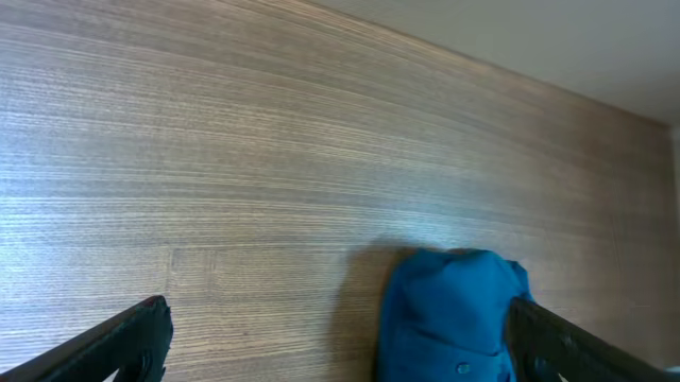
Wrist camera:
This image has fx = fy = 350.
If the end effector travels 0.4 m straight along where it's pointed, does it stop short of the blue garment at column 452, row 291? No.
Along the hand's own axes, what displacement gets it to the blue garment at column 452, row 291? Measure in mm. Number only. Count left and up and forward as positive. -119, -185, 212
